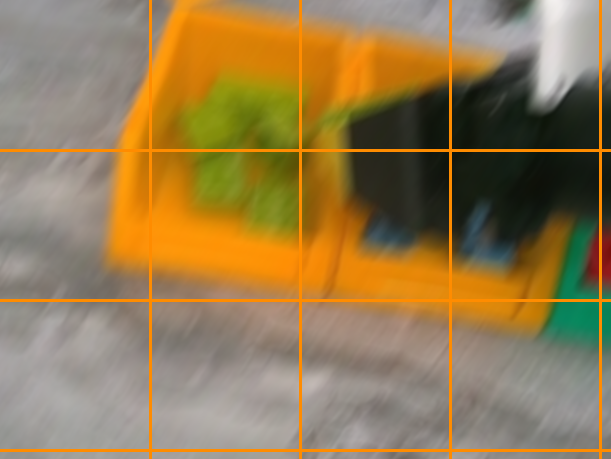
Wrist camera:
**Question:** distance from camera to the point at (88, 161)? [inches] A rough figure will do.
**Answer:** 18

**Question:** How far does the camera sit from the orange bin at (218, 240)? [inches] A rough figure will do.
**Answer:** 15

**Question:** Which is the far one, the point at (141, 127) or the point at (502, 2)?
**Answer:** point at (141, 127)

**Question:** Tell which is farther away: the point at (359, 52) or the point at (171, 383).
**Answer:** point at (359, 52)

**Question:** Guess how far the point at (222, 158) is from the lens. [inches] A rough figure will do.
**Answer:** 18

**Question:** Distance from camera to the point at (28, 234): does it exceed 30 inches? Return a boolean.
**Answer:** false

